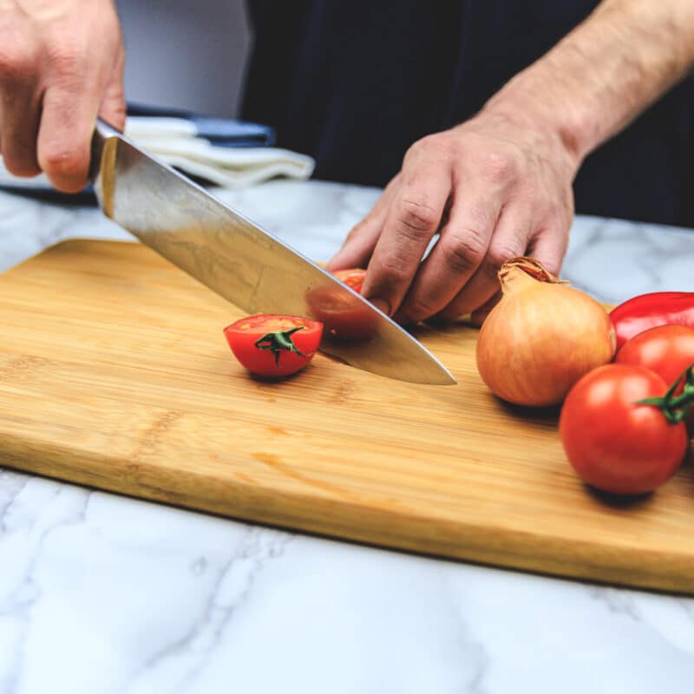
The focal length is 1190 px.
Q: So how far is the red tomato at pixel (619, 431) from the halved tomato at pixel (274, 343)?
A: approx 17.9 cm
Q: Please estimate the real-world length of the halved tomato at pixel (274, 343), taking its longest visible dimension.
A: Best guess, 4.6 cm.
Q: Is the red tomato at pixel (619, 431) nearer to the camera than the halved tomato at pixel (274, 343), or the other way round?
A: Pretty sure it's the red tomato.
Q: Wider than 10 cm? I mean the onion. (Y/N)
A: N.
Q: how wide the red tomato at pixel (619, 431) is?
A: Maybe 5.6 cm.
